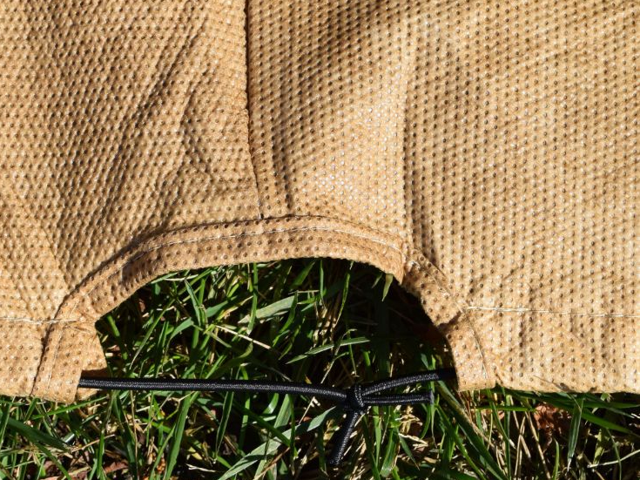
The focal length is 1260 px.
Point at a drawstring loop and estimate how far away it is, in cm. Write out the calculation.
Pixel: (332, 394)
Endpoints: (78, 383), (431, 402)
Size in the image = sqrt((431 - 78)^2 + (402 - 383)^2) = 354 px
Actual size: about 11.5 cm
Depth = focal length * actual size / size in the image = 1260 * 11.5 / 354 = 40.9 cm
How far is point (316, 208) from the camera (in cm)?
38.4
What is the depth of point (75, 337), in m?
0.39
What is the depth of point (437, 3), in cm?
39.3
